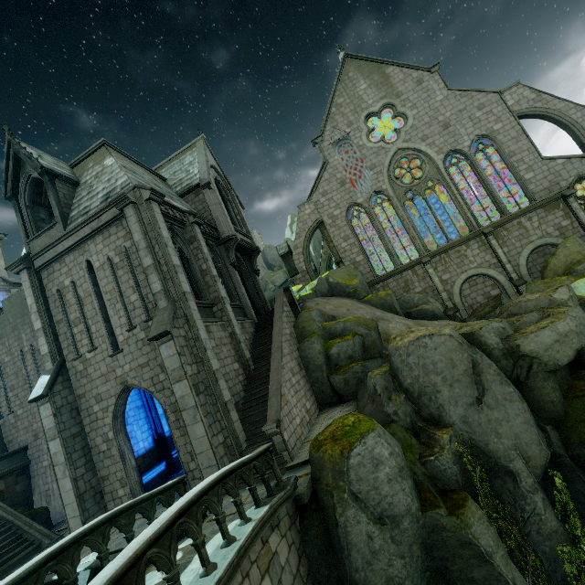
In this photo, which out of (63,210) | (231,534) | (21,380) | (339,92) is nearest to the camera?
(231,534)

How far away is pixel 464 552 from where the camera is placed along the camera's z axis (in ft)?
22.9

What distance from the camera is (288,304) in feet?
60.7

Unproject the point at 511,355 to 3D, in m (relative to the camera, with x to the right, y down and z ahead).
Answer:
(7.33, 2.10, 9.80)

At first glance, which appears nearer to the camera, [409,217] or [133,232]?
[133,232]

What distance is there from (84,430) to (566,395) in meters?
18.7

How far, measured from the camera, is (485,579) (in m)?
6.83

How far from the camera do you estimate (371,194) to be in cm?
2552

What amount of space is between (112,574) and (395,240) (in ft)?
204

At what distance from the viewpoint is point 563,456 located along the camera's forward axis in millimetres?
8961

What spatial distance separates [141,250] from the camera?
12.2m

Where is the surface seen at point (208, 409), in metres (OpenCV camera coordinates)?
(-3.13, 4.35, 10.93)

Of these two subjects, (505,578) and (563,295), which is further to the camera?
(563,295)

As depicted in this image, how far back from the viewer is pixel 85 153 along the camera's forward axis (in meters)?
17.2

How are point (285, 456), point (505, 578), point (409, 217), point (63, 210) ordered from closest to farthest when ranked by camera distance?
1. point (505, 578)
2. point (285, 456)
3. point (63, 210)
4. point (409, 217)

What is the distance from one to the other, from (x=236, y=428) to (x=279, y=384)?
2.26 meters

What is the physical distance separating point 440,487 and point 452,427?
5.71 feet

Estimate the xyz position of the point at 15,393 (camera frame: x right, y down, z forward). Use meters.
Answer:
(-18.14, 6.60, 19.12)

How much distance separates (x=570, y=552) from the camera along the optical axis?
7.73 metres

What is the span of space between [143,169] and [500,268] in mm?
26763

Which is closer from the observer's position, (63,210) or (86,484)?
(86,484)

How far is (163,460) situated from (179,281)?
33.7 ft

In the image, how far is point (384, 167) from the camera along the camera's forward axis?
83.3 ft
